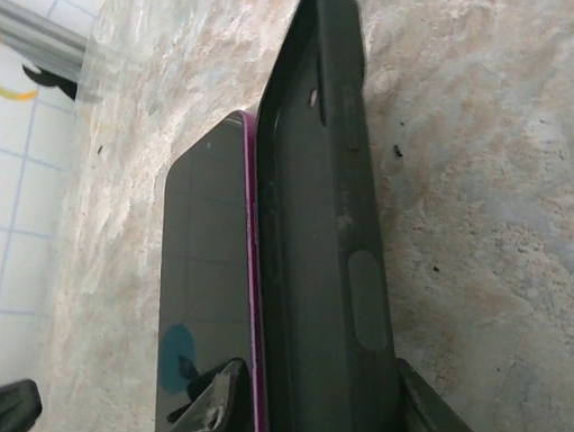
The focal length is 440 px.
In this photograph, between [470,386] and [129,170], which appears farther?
[129,170]

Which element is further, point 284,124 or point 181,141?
point 181,141

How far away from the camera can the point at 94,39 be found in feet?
1.618

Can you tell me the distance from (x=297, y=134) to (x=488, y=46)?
0.061m

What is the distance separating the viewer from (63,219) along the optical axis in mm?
409

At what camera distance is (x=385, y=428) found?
0.247ft

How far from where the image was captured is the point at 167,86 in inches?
11.38

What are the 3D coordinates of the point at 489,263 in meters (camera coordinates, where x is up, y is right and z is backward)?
(-0.011, 0.048, -0.102)

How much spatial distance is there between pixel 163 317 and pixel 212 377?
49mm

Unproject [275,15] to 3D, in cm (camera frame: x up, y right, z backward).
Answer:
(9.4, -0.5, -20.7)

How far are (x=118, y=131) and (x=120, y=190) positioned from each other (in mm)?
63

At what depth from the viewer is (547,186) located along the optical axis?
96mm

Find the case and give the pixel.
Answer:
(321,235)

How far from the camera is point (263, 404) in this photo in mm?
137

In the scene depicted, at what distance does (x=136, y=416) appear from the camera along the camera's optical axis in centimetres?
21.5

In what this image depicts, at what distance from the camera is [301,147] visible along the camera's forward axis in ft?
0.457

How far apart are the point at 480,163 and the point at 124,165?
0.265 metres

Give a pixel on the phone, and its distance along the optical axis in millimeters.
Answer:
[203,280], 177 millimeters

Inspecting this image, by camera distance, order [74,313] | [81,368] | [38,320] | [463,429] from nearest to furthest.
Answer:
[463,429], [81,368], [74,313], [38,320]
